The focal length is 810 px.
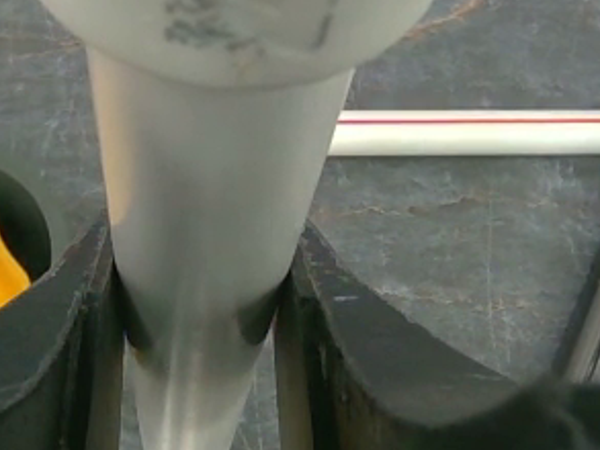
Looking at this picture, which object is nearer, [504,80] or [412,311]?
[412,311]

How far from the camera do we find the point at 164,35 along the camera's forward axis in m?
0.065

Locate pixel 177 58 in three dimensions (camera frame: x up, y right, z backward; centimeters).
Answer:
(1.4, -1.0, -6.7)

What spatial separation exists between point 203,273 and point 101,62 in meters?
0.038

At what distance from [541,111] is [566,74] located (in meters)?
0.044

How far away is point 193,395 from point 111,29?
3.96 inches

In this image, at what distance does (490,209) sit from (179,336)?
0.349m

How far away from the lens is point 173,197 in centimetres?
9.1

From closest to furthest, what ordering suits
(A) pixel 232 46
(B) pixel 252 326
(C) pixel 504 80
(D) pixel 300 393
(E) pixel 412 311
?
(A) pixel 232 46 → (D) pixel 300 393 → (B) pixel 252 326 → (E) pixel 412 311 → (C) pixel 504 80

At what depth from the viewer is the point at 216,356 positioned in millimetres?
136

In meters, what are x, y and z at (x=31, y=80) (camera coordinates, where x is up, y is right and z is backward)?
(0.084, -0.157, -0.451)

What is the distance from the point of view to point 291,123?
80 millimetres

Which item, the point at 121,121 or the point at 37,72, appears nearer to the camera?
the point at 121,121

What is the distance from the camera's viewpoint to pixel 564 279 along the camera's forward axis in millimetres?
441

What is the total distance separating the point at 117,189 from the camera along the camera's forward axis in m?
0.096

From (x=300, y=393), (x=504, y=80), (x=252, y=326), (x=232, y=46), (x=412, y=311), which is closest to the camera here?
(x=232, y=46)

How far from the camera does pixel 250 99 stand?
74 millimetres

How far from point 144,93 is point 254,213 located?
2.4 cm

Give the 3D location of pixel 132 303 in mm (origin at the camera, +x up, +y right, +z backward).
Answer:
(-12, -25, -121)

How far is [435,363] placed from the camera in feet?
0.284

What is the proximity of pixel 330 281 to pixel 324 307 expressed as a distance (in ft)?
0.037

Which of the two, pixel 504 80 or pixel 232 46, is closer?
pixel 232 46

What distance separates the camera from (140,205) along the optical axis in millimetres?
95
